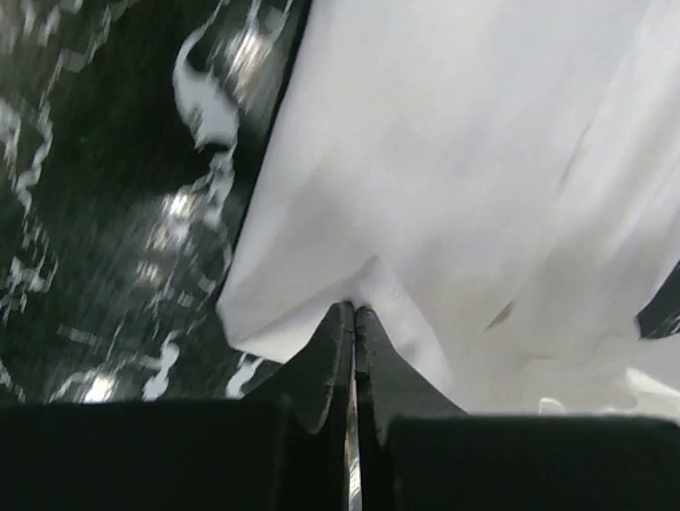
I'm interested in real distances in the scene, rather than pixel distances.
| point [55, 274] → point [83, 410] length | 0.16 metres |
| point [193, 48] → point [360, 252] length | 0.10 metres |
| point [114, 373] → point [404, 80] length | 0.15 metres |
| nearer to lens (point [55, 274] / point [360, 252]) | point [55, 274] |
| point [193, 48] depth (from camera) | 0.16 metres |
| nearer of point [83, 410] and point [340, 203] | point [83, 410] |
